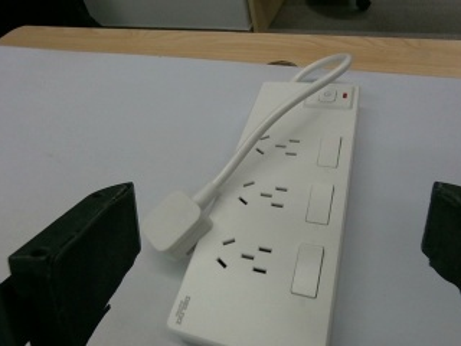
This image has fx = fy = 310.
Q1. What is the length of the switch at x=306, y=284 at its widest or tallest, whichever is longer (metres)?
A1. 0.028

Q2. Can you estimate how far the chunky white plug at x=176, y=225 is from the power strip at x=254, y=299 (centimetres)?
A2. 6.3

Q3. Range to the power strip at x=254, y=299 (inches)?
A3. 6.7

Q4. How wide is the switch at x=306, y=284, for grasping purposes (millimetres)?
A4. 13

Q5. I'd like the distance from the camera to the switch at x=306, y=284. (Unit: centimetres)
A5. 16.9

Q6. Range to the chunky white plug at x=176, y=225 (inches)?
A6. 7.5

